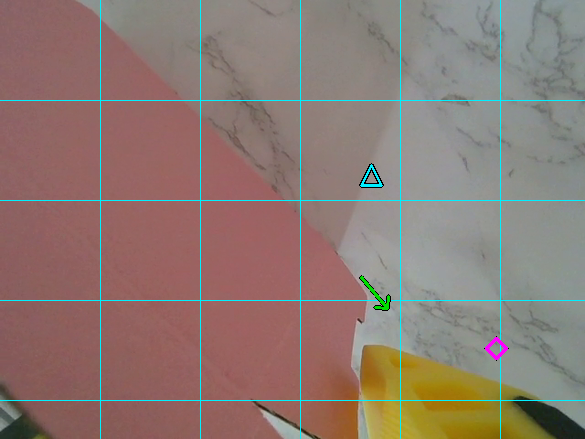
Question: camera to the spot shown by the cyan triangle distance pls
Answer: 204 millimeters, roughly.

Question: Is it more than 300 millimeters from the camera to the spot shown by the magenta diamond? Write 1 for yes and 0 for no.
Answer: 0

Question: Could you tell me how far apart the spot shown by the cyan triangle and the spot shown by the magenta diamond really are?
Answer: Straight line: 120 millimeters.

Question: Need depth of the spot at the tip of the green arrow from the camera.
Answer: Estimated at 210 millimeters.

